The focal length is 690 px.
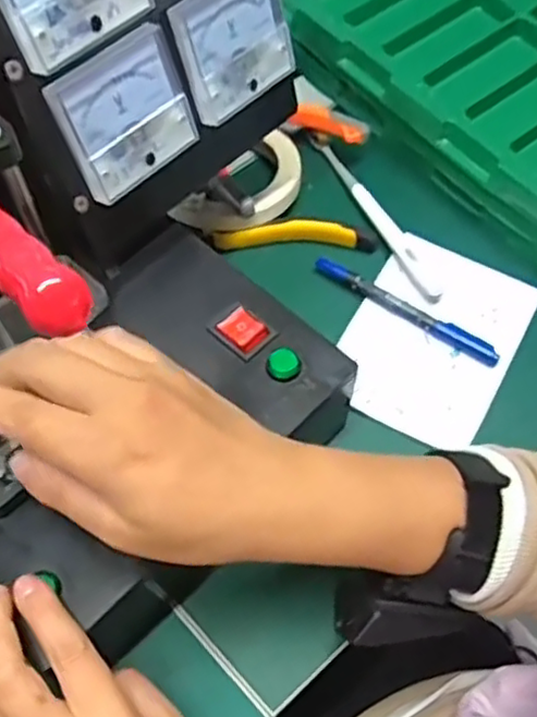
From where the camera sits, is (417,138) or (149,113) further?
(417,138)

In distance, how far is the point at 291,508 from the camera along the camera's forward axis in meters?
0.263

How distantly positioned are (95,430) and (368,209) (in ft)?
1.085

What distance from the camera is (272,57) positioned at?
406 mm

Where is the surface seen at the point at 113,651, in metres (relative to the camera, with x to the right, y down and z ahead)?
(-0.091, 0.171, 0.384)

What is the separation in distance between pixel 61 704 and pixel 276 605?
138mm

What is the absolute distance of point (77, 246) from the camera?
0.373 meters

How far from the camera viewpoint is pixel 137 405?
24.9cm

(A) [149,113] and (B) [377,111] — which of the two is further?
(B) [377,111]

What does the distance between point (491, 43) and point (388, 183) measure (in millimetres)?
145

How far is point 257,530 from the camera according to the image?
0.848 ft

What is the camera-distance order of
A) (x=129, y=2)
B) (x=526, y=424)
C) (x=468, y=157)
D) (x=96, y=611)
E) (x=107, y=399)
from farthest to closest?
(x=468, y=157) > (x=526, y=424) > (x=129, y=2) > (x=96, y=611) > (x=107, y=399)

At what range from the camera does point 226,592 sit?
375 mm

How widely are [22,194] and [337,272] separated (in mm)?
241

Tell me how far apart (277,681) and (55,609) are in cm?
13.3

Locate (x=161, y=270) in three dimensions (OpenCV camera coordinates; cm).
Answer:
(-5.9, -4.6, 39.8)

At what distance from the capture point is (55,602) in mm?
289

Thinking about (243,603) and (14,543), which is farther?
(243,603)

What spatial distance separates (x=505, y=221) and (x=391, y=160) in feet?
0.356

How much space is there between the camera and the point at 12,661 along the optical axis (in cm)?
26.5

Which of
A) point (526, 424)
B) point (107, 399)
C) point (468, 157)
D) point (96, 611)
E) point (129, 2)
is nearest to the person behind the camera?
point (107, 399)

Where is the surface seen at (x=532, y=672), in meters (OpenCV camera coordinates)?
(0.161, 0.191, 0.393)

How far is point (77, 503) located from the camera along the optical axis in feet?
0.847
